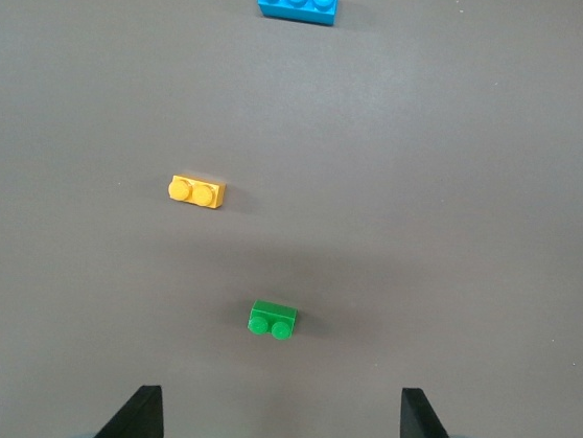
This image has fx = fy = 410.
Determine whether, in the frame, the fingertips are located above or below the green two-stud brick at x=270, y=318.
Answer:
below
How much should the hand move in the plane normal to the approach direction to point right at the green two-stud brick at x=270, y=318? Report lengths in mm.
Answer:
left: 45, then down: 76
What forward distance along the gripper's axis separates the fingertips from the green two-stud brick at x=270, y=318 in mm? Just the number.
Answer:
395
